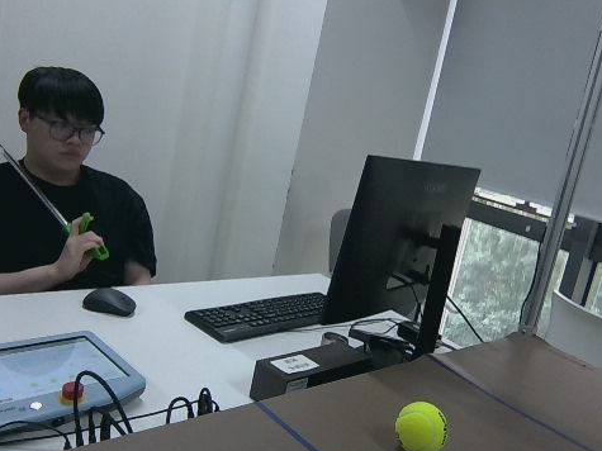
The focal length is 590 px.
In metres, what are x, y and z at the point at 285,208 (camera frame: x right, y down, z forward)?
(-0.063, -0.072, 2.470)

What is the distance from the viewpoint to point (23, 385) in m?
0.886

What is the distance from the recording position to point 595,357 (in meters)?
1.914

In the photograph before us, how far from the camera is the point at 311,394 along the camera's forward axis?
34.17 inches

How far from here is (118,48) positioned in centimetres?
253.4

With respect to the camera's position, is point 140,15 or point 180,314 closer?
point 180,314

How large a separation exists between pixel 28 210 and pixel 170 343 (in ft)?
1.817

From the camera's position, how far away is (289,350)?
1.256 m

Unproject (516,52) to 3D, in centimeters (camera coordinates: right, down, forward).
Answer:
(98.8, -79.5, 263.5)

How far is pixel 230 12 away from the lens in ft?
8.489

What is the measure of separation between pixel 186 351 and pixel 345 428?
0.461 meters

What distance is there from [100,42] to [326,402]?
6.902 feet

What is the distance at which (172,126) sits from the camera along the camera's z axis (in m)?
2.785

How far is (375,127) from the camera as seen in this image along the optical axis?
8.901 ft

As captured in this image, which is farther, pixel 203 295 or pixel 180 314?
pixel 203 295

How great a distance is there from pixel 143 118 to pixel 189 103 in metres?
0.226

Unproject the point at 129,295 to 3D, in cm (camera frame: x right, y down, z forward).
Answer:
(-39.1, 16.1, 138.0)

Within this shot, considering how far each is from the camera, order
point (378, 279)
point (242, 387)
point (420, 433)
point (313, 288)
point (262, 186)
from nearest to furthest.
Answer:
1. point (420, 433)
2. point (242, 387)
3. point (378, 279)
4. point (313, 288)
5. point (262, 186)

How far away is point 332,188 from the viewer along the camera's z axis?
262.4 centimetres

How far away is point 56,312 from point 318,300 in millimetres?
630

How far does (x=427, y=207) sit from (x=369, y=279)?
0.702 feet

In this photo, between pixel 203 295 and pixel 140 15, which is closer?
pixel 203 295

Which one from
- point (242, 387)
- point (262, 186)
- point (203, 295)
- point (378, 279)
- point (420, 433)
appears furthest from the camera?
point (262, 186)
